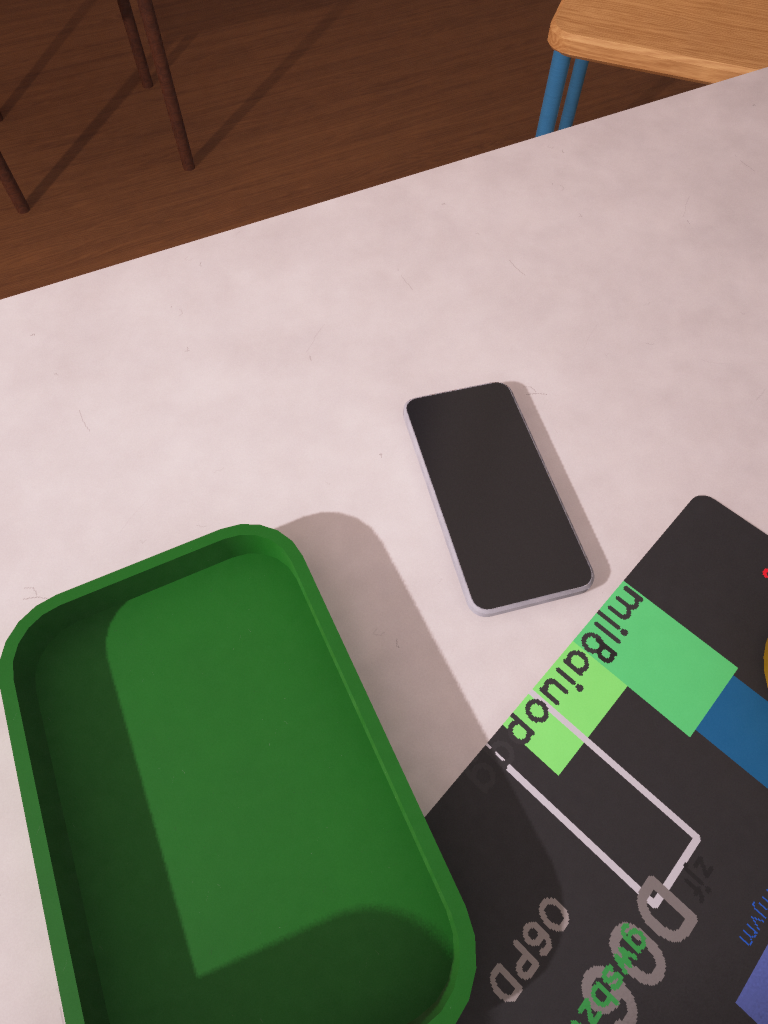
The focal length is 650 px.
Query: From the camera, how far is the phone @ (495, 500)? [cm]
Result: 37.4 centimeters
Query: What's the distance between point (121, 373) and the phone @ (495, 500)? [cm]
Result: 25.9 centimeters
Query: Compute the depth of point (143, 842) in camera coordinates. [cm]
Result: 29.2 centimeters
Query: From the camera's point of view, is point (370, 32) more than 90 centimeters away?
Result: Yes
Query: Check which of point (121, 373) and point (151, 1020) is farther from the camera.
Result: Point (121, 373)
